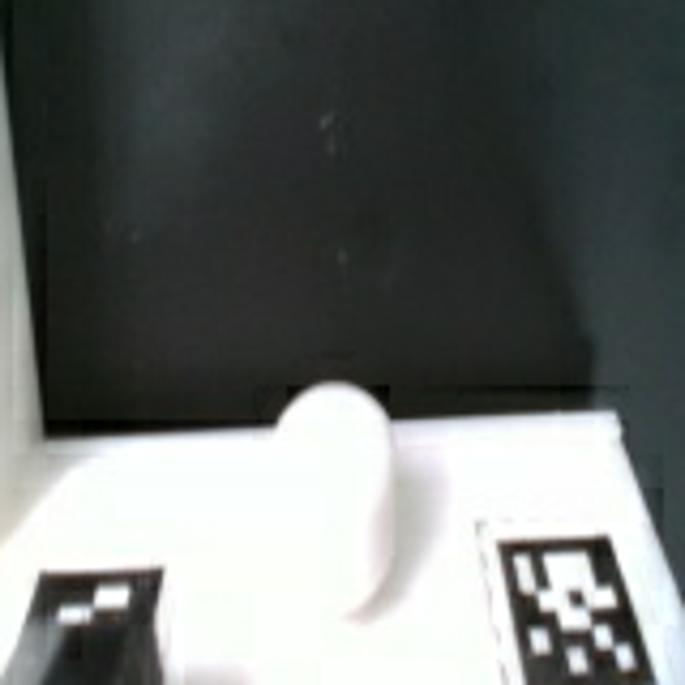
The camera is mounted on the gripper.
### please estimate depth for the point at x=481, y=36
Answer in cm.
12.0 centimeters

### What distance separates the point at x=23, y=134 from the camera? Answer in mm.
124 millimeters

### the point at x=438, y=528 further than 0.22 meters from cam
Nope

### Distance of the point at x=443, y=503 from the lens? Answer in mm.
110 millimeters

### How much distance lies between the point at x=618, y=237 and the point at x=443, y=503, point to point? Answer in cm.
5.0 centimeters

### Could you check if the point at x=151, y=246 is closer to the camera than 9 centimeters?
Nope

